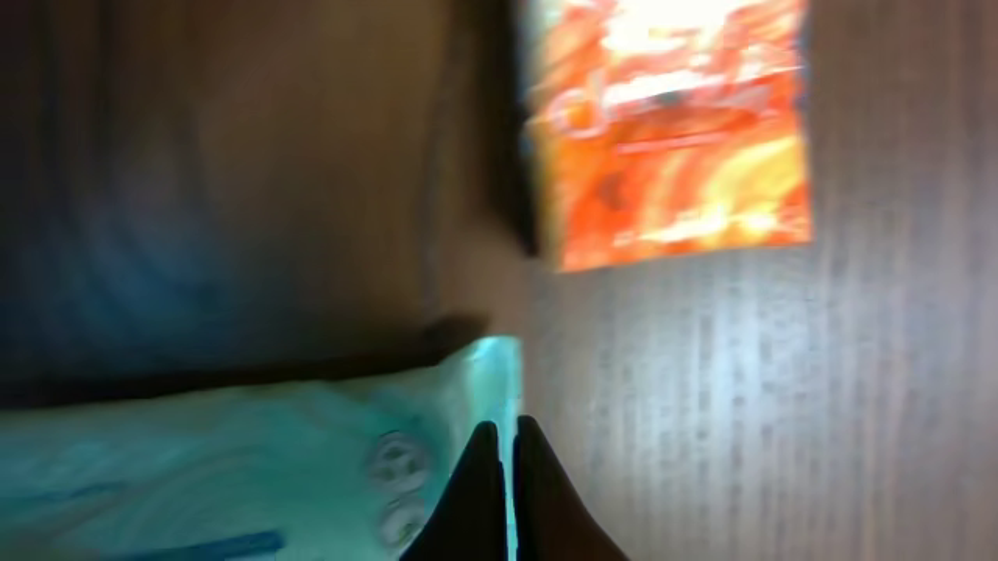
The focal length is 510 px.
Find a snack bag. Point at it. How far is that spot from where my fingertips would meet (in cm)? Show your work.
Where the fingertips would meet: at (493, 464), depth ~ 9.5 cm
Snack bag: at (666, 83), depth ~ 10.0 cm
Ahead = object depth - fingertip depth = 10.0 - 9.5 = 0.5 cm
Right of the fingertips ~ 3.4 cm
Down from the fingertips ~ -7.3 cm
Total distance = sqrt(ahead**2 + right**2 + down**2) = sqrt(0.5**2 + 3.4**2 + (-7.3)**2) = 8.1 cm
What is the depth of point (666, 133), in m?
0.101
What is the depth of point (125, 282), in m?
0.121
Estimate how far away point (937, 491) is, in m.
0.143
